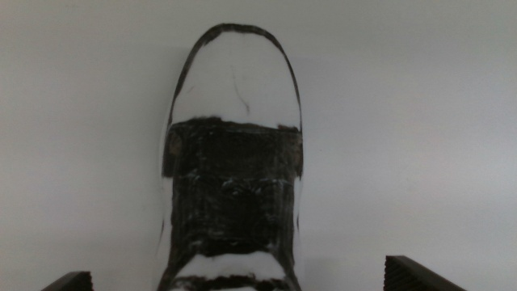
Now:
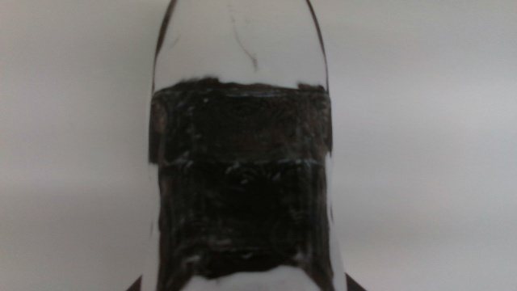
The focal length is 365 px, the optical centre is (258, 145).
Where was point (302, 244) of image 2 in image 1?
on the gripper
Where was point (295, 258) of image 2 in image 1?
on the gripper
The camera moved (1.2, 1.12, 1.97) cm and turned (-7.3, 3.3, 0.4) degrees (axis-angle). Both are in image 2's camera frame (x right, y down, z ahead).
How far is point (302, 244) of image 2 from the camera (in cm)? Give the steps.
Match in image 1: it moves with the camera, so can't triangulate
Estimated depth ≈ 7.8 cm
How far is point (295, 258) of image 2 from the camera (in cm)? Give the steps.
Match in image 1: it moves with the camera, so can't triangulate
Estimated depth ≈ 7.7 cm
